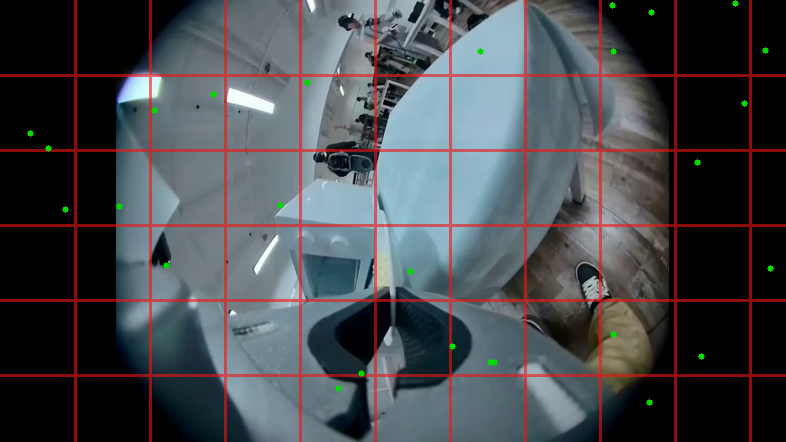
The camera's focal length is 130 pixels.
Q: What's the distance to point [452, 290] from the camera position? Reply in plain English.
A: The distance between the lens and point [452, 290] is 14.2cm.
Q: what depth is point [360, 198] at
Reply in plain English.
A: Point [360, 198] lies at roughly 40.5cm from the camera.
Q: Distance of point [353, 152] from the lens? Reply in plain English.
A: The depth of point [353, 152] is 200.9cm.
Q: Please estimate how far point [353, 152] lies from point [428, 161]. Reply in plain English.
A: Point [428, 161] lies at a distance from point [353, 152] of about 226.8cm.
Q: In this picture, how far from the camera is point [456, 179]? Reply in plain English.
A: The z-distance from the camera to point [456, 179] is 12.3cm.
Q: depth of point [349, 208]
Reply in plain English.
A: Along the camera's viewing axis, point [349, 208] is 33.4cm out.
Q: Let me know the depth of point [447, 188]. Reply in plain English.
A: From the lens, point [447, 188] is about 13.5cm away.
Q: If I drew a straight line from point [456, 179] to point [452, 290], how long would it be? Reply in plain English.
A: The segment joining point [456, 179] and point [452, 290] has a length of 13.0cm.
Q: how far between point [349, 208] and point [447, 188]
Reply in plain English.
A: The straight-line distance between point [349, 208] and point [447, 188] is 26.6cm.
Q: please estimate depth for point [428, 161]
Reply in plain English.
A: The distance from the camera to point [428, 161] is 17.5cm.
